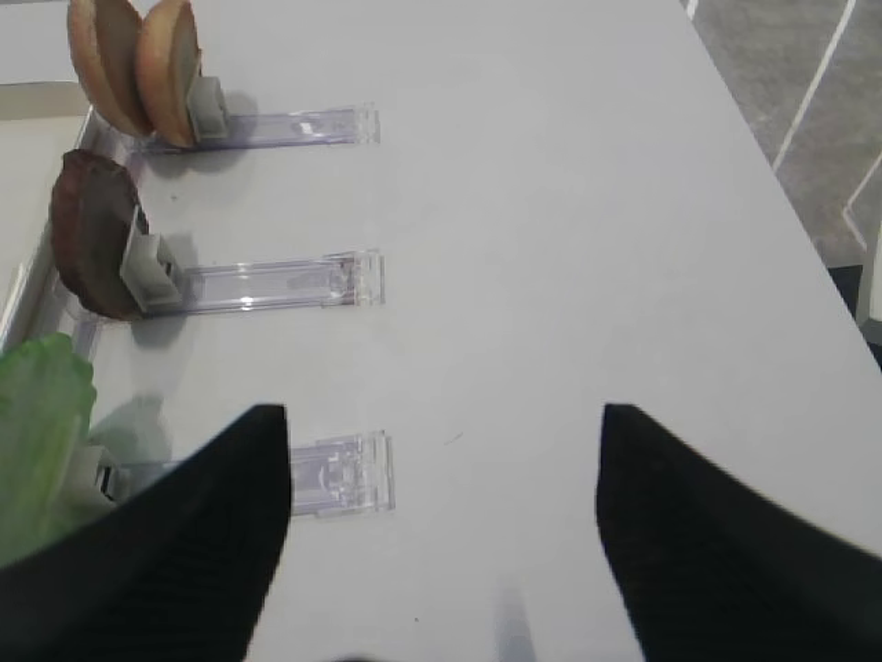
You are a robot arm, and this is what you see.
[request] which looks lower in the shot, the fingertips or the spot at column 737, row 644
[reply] the spot at column 737, row 644
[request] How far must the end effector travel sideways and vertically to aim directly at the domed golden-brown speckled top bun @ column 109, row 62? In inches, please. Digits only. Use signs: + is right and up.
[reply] (-7.9, 2.2)
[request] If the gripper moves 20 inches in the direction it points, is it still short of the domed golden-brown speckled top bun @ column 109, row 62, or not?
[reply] no
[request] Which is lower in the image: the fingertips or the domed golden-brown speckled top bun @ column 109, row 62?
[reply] the fingertips
